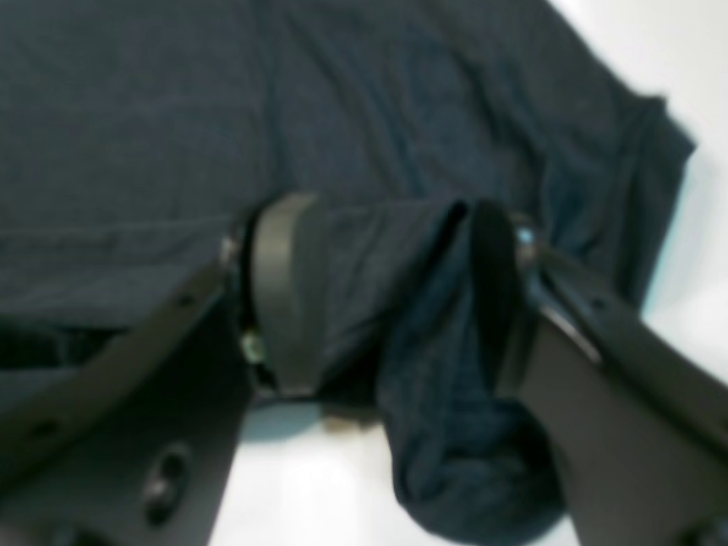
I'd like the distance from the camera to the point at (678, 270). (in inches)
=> ~6.5 in
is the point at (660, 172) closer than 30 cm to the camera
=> yes
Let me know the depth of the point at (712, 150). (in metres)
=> ~0.176 m
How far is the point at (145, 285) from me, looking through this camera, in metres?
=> ~0.179 m
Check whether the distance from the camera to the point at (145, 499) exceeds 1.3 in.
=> yes
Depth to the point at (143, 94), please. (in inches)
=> ~8.7 in
